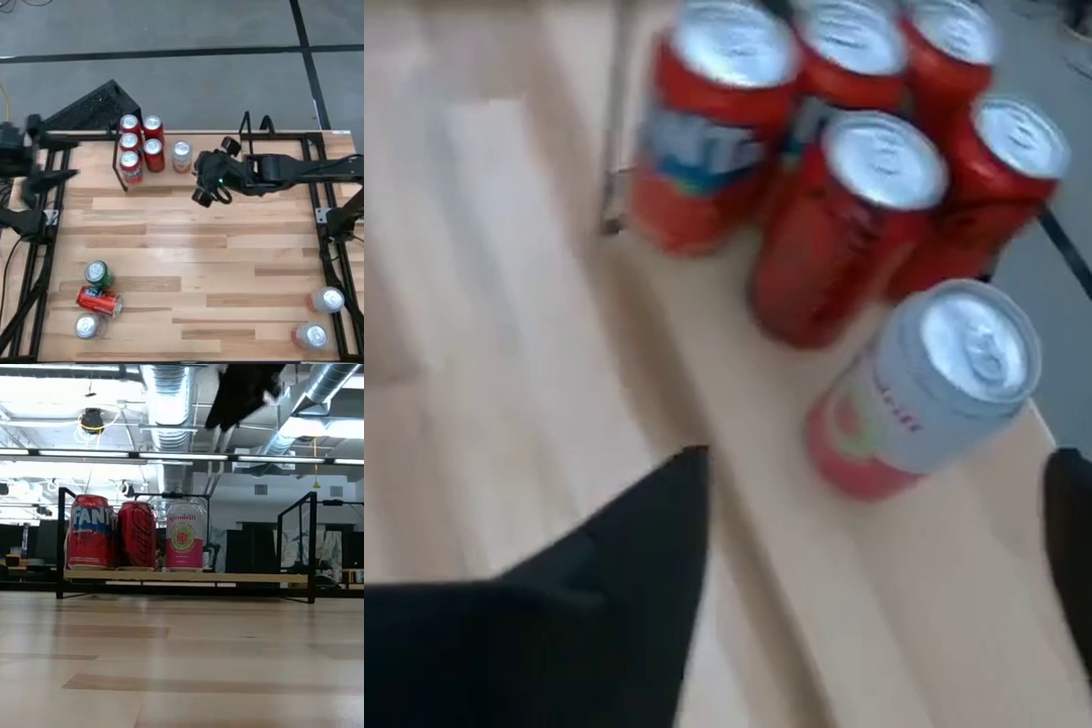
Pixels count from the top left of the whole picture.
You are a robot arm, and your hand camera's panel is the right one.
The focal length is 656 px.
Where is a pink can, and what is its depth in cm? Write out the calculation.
Pixel: (924, 396)
Edges: (866, 344), (979, 443)
Apparent span = √((979 - 866)² + (443 - 344)²) = 150 px
Actual span ≈ 6.2 cm
Depth = focal length · actual span / apparent span = 656 · 6.2 / 150 = 27.1 cm
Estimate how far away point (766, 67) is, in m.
0.28
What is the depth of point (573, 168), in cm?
42.8
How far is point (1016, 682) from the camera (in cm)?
32.3
